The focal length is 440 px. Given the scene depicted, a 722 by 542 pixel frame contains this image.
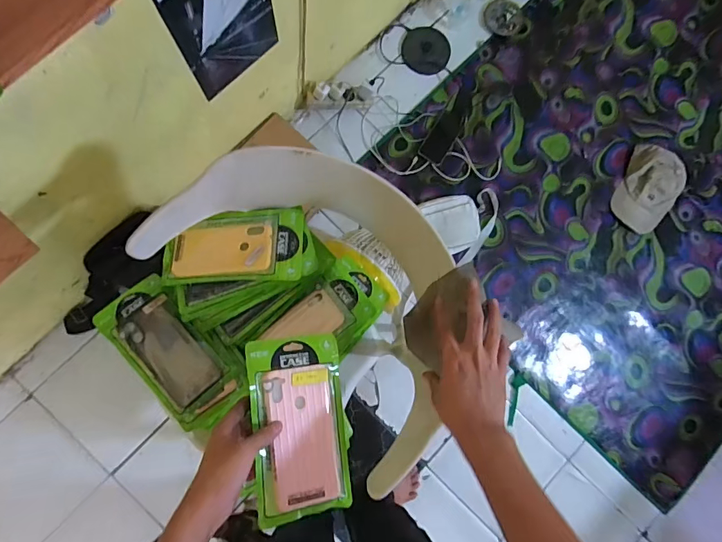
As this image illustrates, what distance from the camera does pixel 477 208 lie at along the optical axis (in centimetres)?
127.2

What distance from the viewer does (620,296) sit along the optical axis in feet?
4.30

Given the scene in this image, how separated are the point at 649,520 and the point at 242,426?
4.404ft

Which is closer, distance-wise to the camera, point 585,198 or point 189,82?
point 189,82

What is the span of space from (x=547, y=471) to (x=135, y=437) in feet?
3.71

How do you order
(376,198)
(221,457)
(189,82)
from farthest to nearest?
(189,82) → (376,198) → (221,457)

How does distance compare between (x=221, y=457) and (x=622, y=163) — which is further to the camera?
(x=622, y=163)

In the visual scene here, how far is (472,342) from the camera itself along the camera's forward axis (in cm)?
50.3

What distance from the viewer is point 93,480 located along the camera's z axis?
111.9 centimetres

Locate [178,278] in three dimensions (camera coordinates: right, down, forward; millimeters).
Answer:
(-268, 11, 639)

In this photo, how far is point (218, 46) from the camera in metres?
0.81

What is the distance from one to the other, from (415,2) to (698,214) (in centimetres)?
109.0

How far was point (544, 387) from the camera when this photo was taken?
4.169 feet

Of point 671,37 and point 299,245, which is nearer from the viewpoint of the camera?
point 299,245

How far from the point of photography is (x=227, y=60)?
0.87 meters

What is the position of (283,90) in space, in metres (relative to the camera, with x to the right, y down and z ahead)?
(-0.198, -0.465, 1.121)

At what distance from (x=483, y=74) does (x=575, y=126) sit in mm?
327

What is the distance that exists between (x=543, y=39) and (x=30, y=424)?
5.951 ft

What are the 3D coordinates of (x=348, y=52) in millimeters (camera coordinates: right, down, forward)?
(-34, -622, 1243)

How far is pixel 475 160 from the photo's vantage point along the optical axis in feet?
4.28

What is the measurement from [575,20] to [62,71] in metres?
1.44

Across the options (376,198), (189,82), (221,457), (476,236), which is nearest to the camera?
(221,457)

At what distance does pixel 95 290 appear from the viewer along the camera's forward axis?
1.07 m
